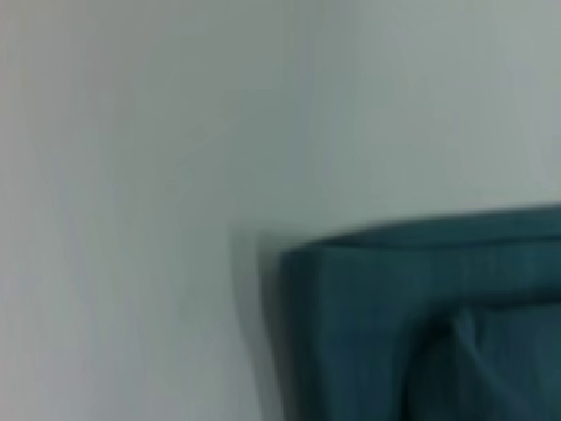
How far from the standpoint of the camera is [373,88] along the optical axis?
22.6 centimetres

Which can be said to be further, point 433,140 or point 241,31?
point 433,140

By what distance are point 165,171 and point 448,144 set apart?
3.62 inches

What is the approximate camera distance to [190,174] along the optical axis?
0.19 metres

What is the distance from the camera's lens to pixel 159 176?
18.2cm

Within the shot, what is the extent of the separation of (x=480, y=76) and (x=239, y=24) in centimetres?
8.7

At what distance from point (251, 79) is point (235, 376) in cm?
6.6

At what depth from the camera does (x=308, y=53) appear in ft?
0.69

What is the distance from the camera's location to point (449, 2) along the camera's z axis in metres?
0.25

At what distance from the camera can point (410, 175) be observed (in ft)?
0.76

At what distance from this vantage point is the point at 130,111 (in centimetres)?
18.0

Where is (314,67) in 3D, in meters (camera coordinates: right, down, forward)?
(0.008, -0.034, 0.212)

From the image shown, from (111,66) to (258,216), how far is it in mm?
45

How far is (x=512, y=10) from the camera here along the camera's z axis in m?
0.27

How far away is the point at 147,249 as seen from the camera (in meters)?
0.18

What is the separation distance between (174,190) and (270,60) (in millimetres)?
41

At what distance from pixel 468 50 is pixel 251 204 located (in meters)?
0.09

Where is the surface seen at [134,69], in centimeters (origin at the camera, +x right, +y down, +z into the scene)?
(-3.0, -2.9, 18.2)

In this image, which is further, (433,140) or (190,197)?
(433,140)

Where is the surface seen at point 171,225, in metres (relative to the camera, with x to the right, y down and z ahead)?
(-0.023, 0.003, 0.183)
